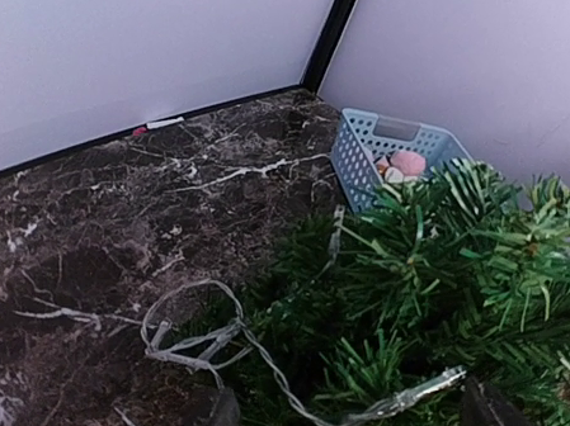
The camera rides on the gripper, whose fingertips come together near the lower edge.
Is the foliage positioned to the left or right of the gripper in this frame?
right
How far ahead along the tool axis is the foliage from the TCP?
~4.2cm
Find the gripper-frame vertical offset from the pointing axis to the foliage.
up: 1.0cm
